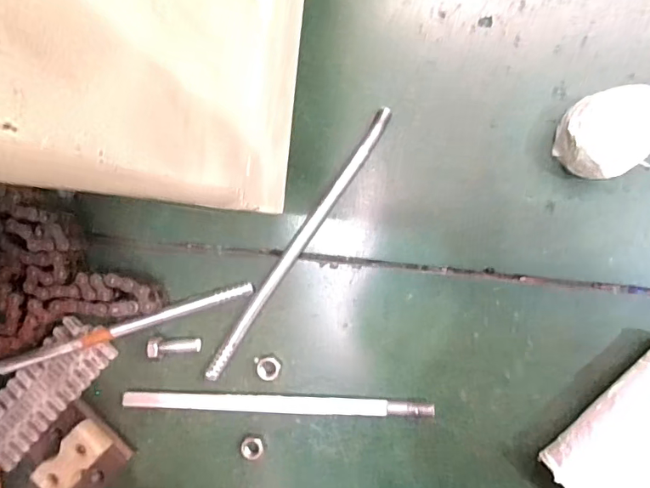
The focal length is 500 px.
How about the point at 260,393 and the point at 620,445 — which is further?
the point at 260,393

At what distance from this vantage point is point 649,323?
37.4 centimetres

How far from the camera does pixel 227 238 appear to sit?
1.371ft

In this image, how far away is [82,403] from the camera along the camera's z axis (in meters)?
0.418

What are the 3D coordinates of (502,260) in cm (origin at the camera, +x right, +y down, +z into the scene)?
(13.9, 1.3, 38.9)

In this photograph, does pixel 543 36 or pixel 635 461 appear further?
pixel 543 36

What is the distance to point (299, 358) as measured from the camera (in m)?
0.404

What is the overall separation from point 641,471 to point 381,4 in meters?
0.383

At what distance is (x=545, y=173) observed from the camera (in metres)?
0.377

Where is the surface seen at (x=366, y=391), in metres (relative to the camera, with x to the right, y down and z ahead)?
(0.033, 0.118, 0.397)

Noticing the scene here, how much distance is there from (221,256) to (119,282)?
0.267 feet

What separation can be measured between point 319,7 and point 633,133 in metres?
0.244

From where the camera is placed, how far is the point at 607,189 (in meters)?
0.370

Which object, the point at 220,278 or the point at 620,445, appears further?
the point at 220,278

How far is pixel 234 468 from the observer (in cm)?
41.3

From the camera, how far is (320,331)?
0.402 metres

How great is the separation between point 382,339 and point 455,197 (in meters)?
0.126

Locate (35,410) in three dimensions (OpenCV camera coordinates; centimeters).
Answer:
(-24.5, 14.0, 42.0)

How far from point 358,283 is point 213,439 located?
179 millimetres

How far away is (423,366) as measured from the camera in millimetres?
392

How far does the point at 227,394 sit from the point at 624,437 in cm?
29.6
